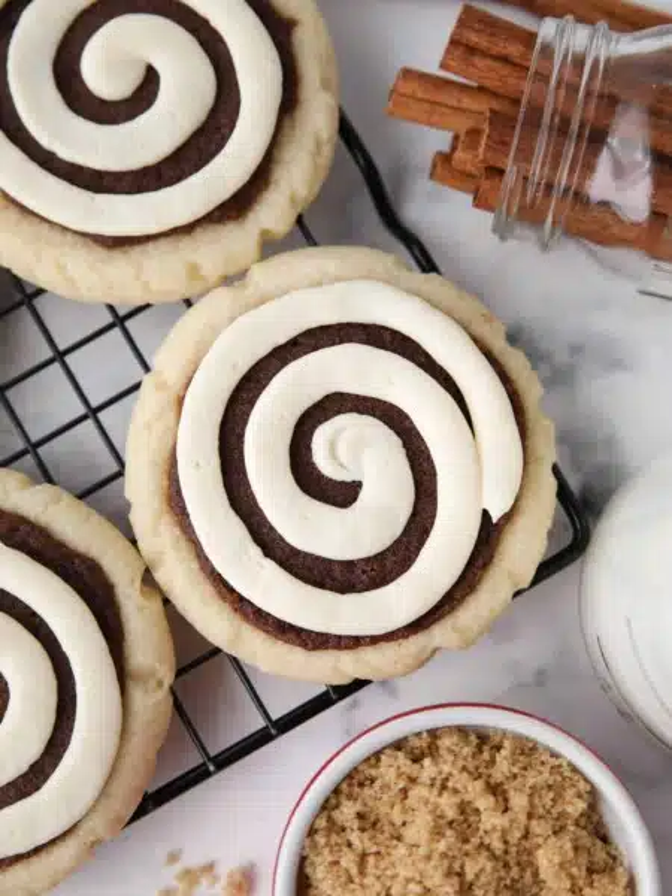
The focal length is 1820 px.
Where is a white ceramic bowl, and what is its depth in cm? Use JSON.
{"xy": [474, 719], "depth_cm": 39.1}
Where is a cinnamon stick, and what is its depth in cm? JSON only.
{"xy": [450, 93], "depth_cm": 41.2}
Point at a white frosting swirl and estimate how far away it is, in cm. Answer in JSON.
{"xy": [350, 454], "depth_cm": 39.1}
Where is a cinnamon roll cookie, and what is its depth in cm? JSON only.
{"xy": [339, 466], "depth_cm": 39.2}
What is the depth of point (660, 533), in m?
0.373
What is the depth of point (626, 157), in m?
0.396
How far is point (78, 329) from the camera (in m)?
0.432
